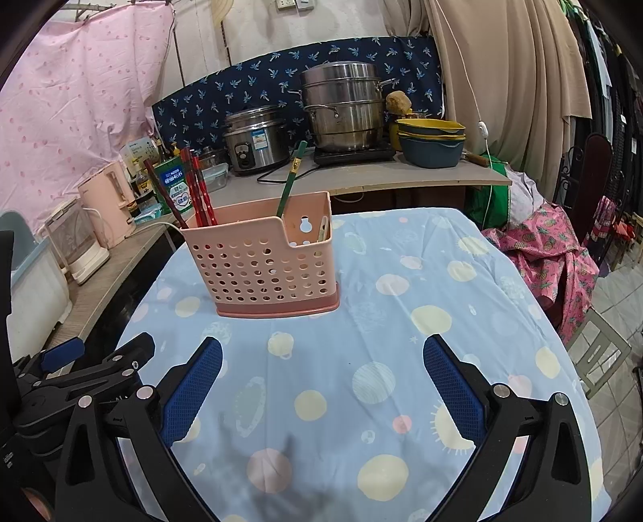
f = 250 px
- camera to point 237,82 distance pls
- ~86.3 centimetres.
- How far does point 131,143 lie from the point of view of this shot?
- ~81.6 centimetres.
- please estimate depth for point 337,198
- ~68.7 centimetres.
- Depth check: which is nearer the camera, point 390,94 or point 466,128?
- Point 390,94.
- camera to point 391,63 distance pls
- ~80.4 centimetres.
